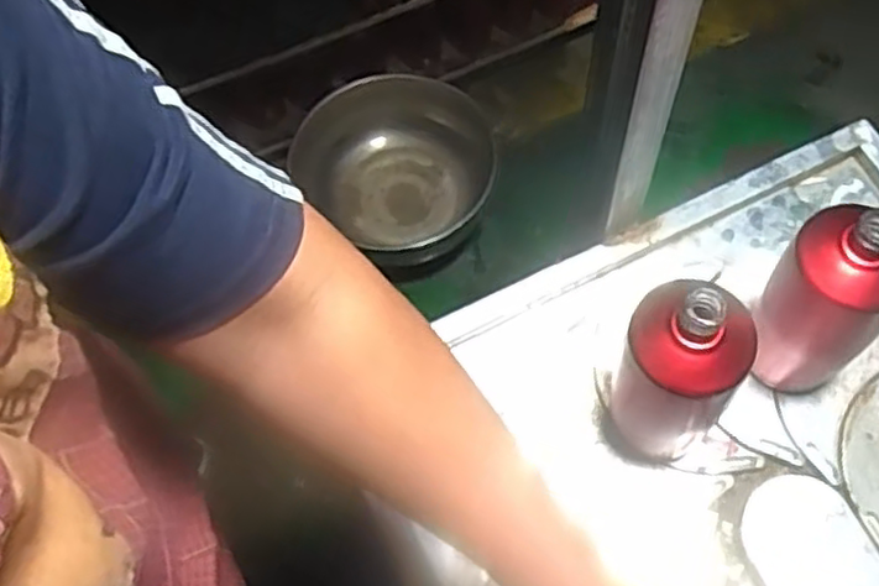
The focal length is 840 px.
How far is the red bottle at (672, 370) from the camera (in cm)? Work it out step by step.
Edge pixels: (728, 290), (623, 443)
Actual size ~ 12.9 cm
Apparent size = sqrt((728 - 623)**2 + (443 - 290)**2) = 186 px
Distance = focal length * actual size / apparent size = 840 * 12.9 / 186 = 58.3 cm
